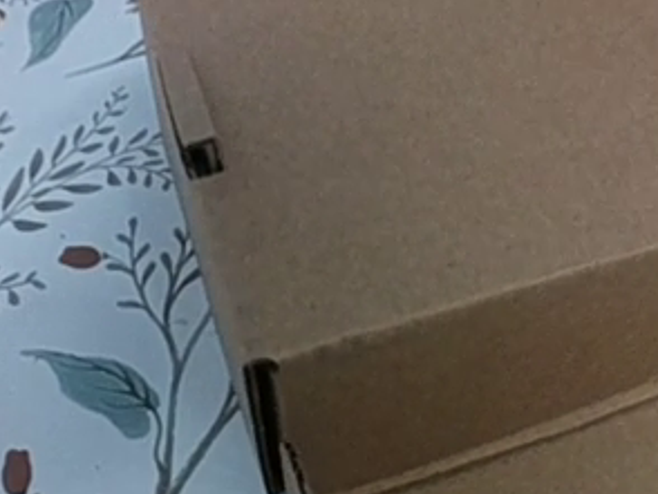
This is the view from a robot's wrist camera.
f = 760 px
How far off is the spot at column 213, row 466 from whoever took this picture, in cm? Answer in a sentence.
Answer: Its depth is about 13.2 cm.
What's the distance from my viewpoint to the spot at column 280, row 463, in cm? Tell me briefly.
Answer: Somewhere near 11.2 cm.
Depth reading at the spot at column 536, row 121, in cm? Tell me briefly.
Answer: Roughly 11.2 cm.
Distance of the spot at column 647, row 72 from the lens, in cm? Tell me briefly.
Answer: Somewhere near 12.0 cm.
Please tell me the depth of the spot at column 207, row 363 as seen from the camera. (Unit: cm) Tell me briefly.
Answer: 14.4 cm, roughly.
